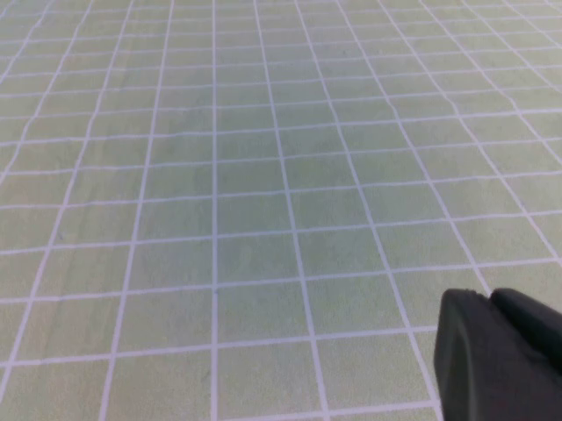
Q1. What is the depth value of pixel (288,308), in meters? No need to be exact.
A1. 0.30 meters

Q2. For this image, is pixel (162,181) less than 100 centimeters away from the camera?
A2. yes

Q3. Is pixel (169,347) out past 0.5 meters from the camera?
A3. no

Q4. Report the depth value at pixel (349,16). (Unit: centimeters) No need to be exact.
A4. 62 centimeters

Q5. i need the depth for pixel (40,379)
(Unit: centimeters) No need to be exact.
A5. 27 centimeters

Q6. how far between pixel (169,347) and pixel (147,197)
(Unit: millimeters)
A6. 133 millimeters

